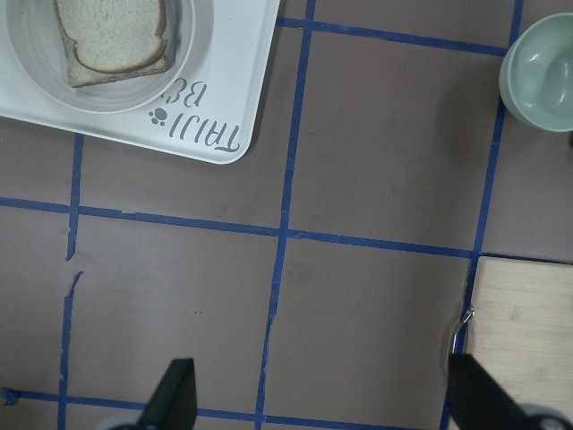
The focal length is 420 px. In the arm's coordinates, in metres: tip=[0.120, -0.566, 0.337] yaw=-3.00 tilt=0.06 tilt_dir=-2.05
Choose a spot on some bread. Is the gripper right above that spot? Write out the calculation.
Bread: pixel (114, 35)
Where the gripper would land: (289, 245)
Offset right in the picture ≈ -0.184 m
Offset up in the picture ≈ 0.234 m
Picture right, in the arm's axes = (cos(yaw), sin(yaw)) = (cos(-3.00), sin(-3.00)) = (-0.990, -0.141)
Picture up, in the arm's axes = (-sin(yaw), cos(yaw)) = (0.141, -0.990)
Move = offset right × picture right + offset up × picture up = -0.184 × (-0.990, -0.141) + 0.234 × (0.141, -0.990) = (0.215, -0.206) m
Goal = tip + move = (0.120, -0.566) + (0.215, -0.206) = (0.335, -0.772) m
Distance to move = √(0.215² + (-0.206)²) = 0.298 m
Lined up (within 0.02 m)? 0.298 ≥ 0.02, so no
